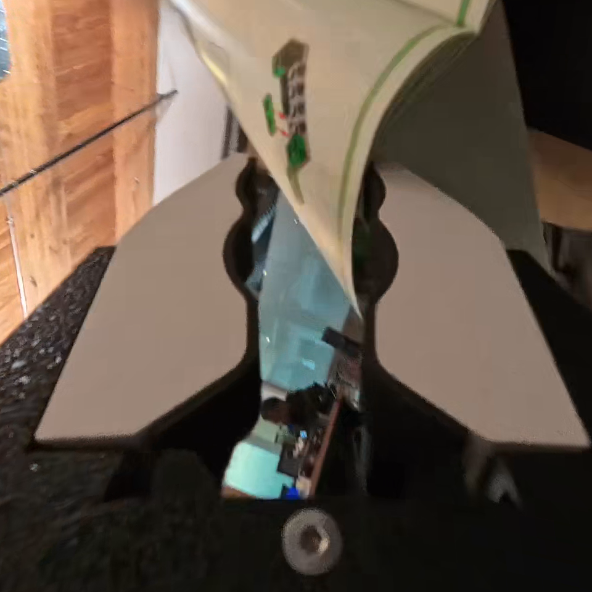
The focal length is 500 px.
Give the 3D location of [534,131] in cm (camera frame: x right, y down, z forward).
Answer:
(9.8, -6.9, 19.2)

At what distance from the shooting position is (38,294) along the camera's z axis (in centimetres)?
407.4

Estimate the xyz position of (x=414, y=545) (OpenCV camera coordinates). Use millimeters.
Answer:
(12, 23, 55)

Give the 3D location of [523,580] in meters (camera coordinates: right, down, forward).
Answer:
(0.022, 0.026, 0.053)

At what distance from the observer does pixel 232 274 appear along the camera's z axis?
90 mm

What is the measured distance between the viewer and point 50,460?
0.217 feet

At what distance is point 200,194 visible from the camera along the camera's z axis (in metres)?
0.107

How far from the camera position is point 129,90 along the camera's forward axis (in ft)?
13.144

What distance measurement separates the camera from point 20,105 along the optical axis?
2921 mm

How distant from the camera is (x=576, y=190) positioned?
198 mm

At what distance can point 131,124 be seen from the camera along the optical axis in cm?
422.2

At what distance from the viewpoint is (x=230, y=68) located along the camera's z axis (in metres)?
0.149

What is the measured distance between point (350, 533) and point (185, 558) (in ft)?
0.054
